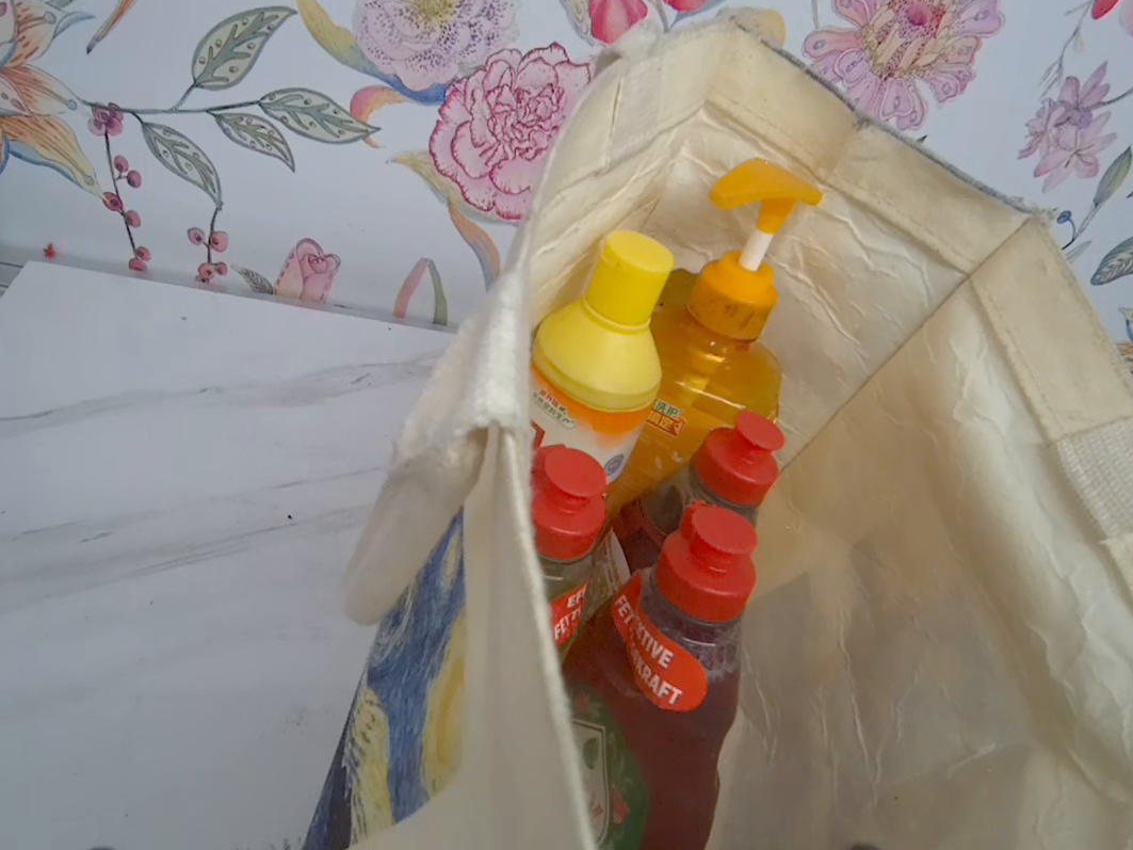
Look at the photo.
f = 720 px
As the crow flies, the yellow-capped bottle @ <718, 373> to the red cap @ <703, 564> is 127 mm.
Of the red cap @ <703, 564> and the yellow-capped bottle @ <718, 373>, the more remote from the camera is the yellow-capped bottle.
The red cap @ <703, 564> is approximately 29 mm in width.
